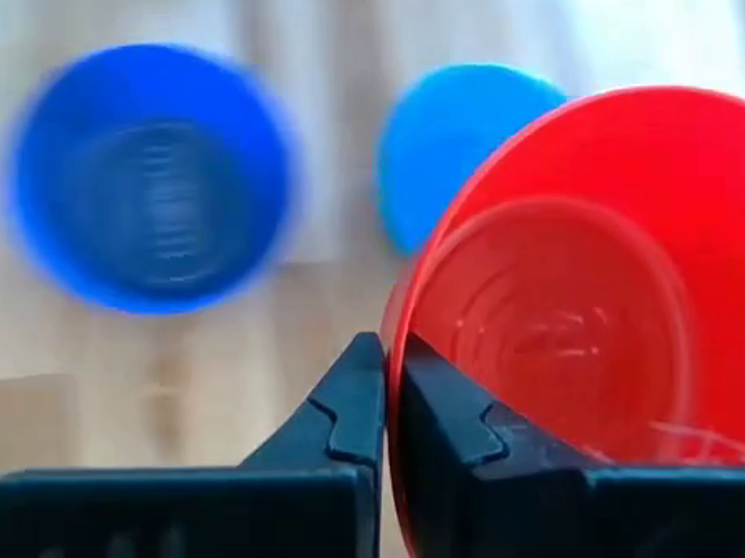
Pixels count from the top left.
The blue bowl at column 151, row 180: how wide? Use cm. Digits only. 11.9
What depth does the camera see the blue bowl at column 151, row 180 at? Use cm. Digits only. 26.3
